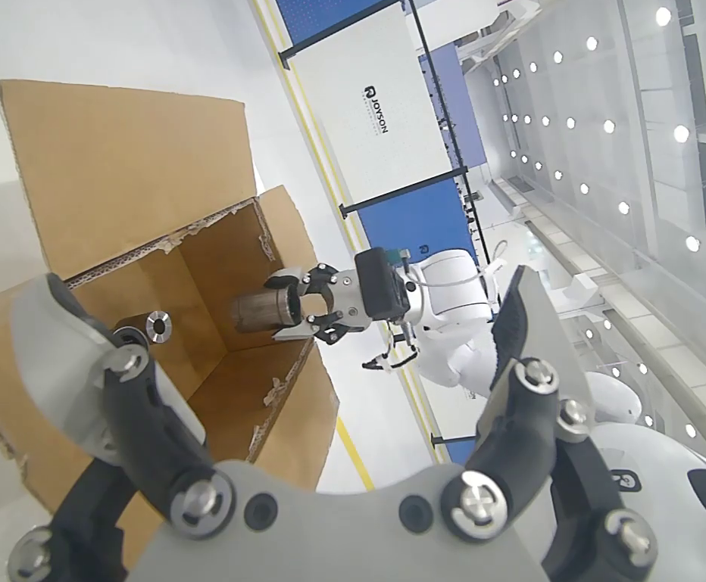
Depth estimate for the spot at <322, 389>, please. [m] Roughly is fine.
0.54
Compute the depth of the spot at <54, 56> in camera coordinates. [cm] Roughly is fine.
99
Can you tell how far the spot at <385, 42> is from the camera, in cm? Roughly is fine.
255
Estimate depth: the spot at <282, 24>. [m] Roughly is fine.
2.69
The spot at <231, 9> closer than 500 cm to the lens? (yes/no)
Yes
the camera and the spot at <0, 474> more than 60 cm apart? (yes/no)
No
